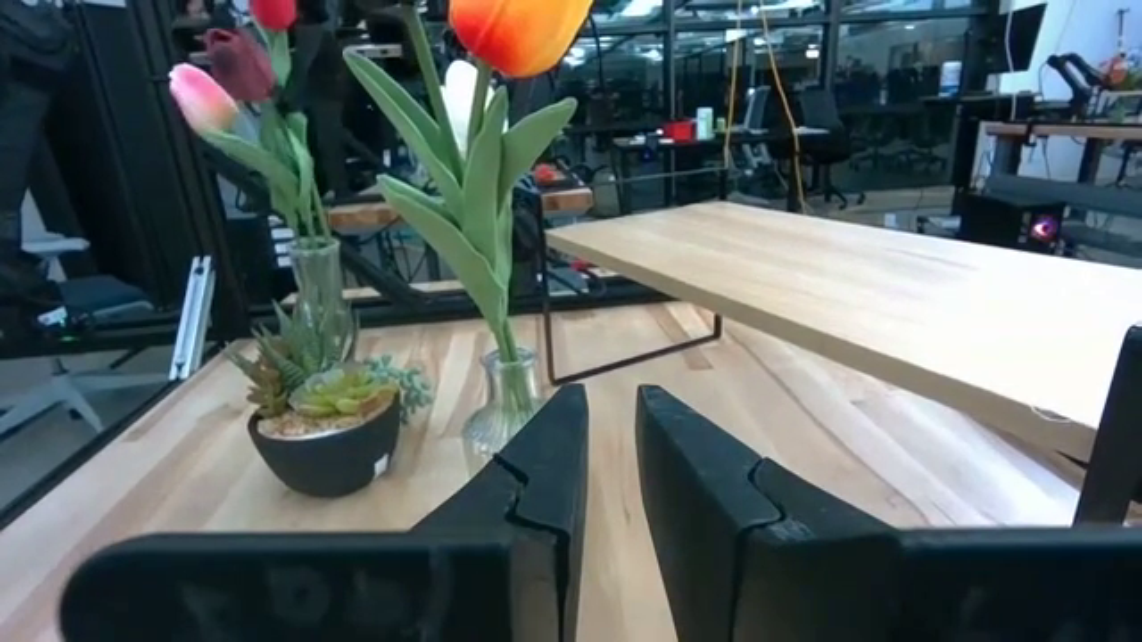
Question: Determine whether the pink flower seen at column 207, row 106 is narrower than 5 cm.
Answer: yep

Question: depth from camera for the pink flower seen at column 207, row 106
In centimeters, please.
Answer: 39.7 cm

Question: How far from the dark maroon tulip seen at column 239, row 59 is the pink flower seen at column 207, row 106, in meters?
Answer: 0.040 m

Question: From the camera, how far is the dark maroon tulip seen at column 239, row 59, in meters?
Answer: 0.388 m

